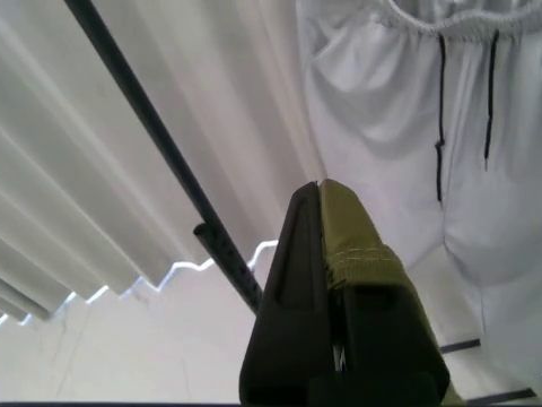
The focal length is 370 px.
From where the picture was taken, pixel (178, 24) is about 0.903 metres away.
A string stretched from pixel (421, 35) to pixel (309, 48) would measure 0.175 metres.
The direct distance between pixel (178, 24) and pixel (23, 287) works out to 1.249 metres.
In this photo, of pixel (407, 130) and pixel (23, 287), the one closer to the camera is pixel (407, 130).
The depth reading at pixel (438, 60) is 0.369 metres.
